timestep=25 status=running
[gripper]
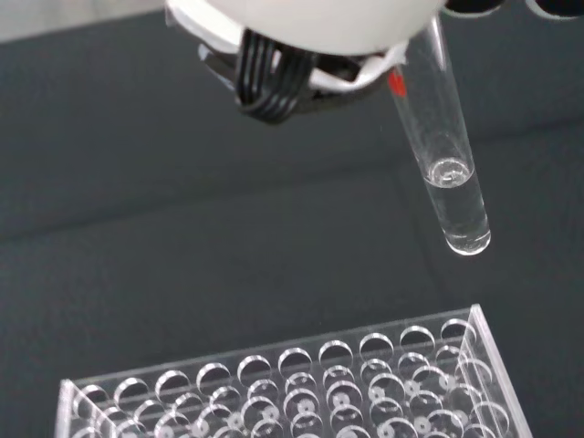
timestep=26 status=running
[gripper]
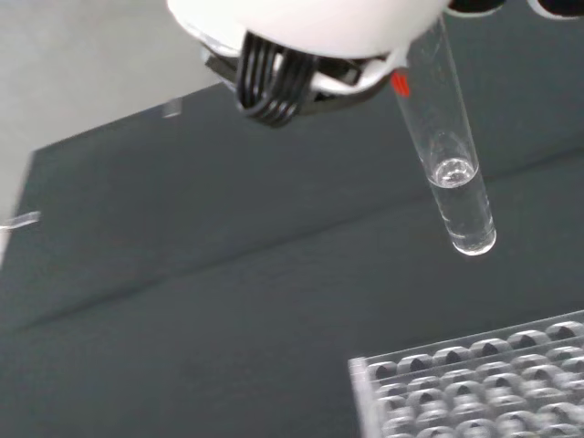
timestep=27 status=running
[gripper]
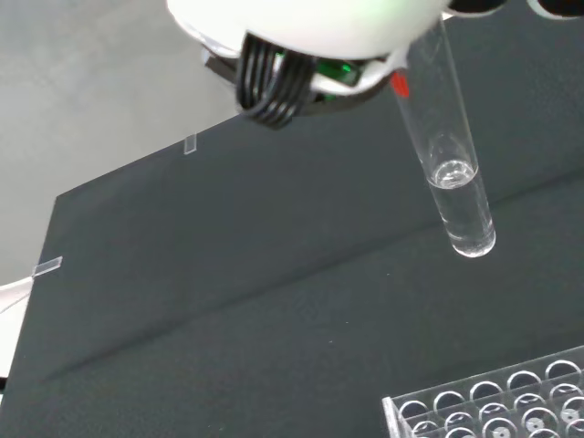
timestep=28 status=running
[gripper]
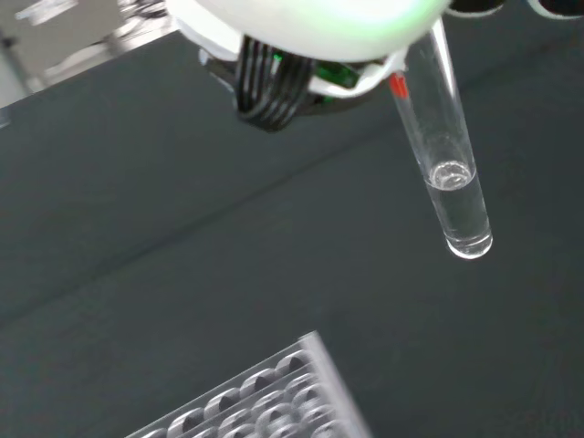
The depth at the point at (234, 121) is 62 centimeters.
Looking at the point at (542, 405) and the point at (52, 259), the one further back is the point at (52, 259).
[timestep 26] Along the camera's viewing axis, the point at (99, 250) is 66 centimeters out.
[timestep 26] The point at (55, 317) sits 62 centimeters from the camera.
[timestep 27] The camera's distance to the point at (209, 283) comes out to 62 centimeters.
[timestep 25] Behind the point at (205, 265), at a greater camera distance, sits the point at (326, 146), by 7 centimeters.
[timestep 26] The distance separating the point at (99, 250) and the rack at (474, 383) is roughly 45 centimeters.
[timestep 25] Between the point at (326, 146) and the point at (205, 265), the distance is 17 centimeters.
